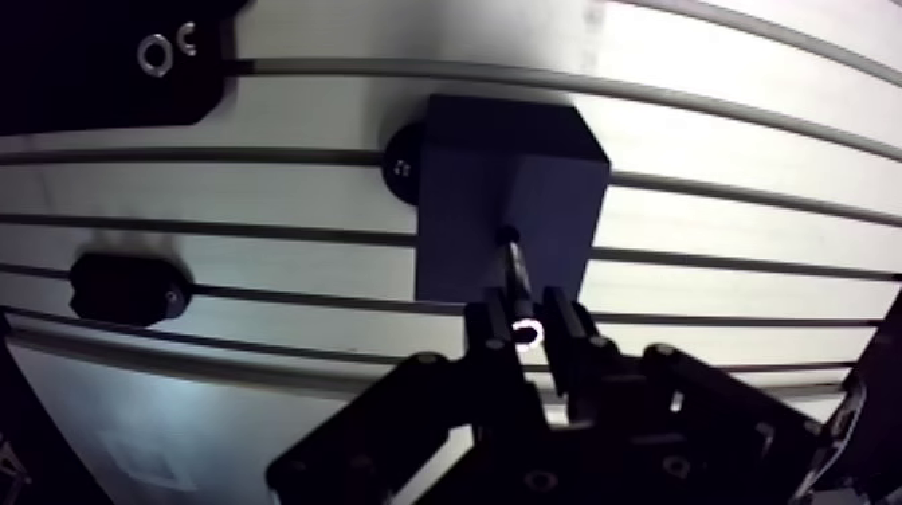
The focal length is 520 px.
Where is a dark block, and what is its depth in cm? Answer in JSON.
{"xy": [514, 171], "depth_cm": 19.3}
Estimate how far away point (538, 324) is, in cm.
16.6
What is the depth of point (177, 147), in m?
0.270
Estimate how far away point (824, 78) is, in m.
0.220
